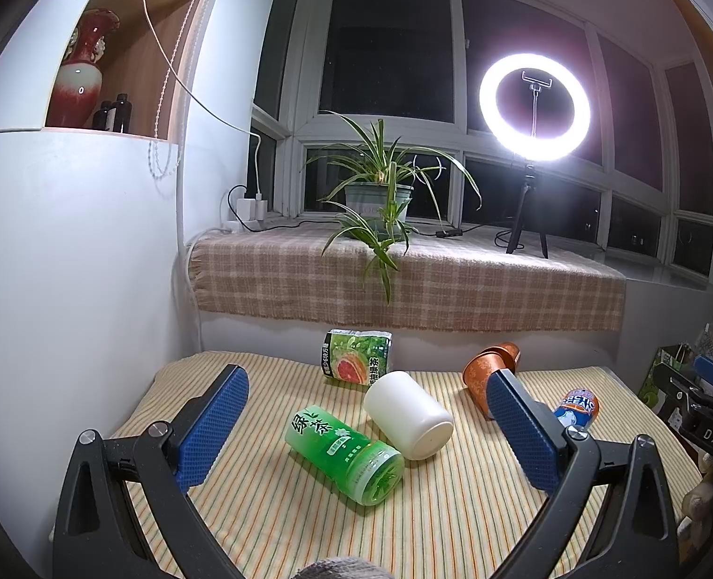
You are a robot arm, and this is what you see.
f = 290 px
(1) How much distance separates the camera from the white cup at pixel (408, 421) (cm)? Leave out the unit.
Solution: 27.8
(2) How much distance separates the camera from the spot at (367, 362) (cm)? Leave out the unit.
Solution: 39.3
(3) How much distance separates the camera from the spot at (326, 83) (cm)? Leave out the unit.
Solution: 103.7
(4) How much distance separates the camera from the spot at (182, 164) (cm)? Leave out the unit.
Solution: 44.3
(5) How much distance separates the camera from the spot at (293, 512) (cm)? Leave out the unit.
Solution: 21.4
